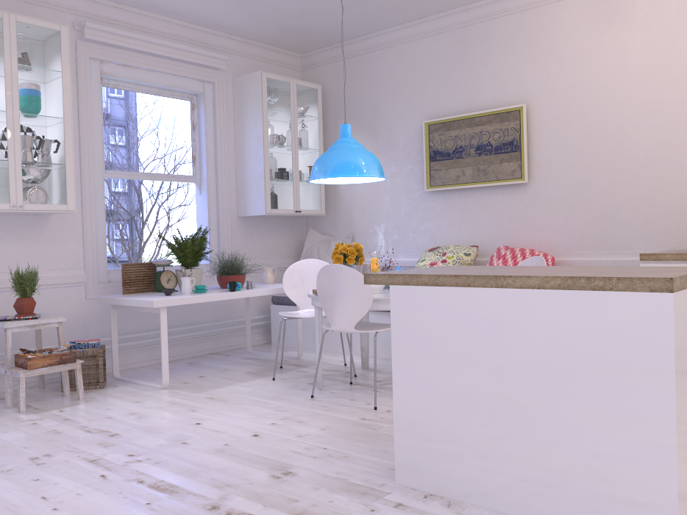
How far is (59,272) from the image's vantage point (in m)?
4.87

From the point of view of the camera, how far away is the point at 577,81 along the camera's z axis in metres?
4.99

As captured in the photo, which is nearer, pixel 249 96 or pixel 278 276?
pixel 249 96

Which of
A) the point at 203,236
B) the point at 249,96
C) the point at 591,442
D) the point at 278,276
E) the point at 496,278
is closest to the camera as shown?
the point at 591,442

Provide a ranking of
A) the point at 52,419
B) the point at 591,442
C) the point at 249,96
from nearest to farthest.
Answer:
1. the point at 591,442
2. the point at 52,419
3. the point at 249,96

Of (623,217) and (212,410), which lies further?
(623,217)

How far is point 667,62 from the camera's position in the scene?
4575mm

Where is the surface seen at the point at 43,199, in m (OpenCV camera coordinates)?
(-2.03, -0.39, 4.38)

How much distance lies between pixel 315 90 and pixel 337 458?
4.34m

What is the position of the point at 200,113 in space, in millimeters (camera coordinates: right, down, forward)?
(-1320, -1330, 5987)

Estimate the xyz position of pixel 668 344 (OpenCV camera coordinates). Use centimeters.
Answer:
(96, 26, 195)

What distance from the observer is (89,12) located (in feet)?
16.5

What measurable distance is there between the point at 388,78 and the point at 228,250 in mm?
2211

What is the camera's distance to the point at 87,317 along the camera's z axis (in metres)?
5.04

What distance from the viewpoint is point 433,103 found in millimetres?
5824

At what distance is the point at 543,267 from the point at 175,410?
2.32 m

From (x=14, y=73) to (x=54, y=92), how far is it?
280 millimetres

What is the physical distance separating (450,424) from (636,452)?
66 cm

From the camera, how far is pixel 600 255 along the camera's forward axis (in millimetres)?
4925

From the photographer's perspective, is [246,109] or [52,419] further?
[246,109]

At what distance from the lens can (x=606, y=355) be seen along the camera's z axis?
207cm

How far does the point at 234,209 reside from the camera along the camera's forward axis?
20.2 feet

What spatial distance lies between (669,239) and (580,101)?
1224 millimetres
